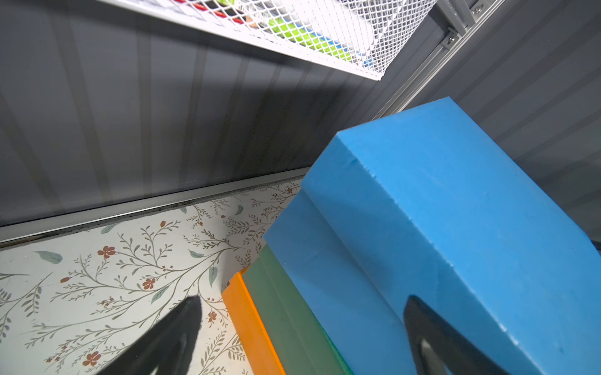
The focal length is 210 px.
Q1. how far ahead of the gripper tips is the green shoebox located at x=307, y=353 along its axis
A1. Roughly 4.5 centimeters ahead of the tips.

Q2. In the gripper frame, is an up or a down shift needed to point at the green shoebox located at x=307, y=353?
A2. Go down.

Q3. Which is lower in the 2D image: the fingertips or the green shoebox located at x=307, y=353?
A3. In the 2D image, the green shoebox located at x=307, y=353 appears lower than the fingertips.

